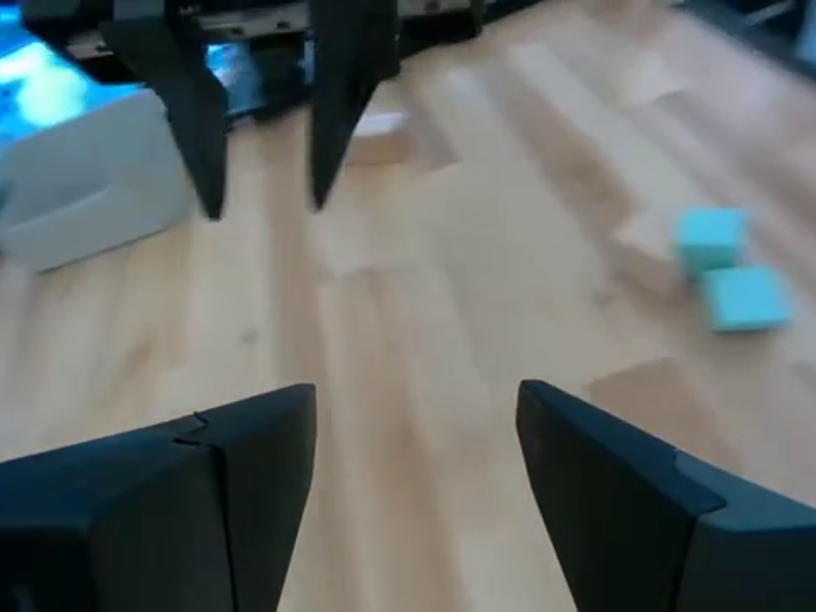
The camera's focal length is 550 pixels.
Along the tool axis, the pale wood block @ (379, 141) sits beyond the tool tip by 39.2 cm.
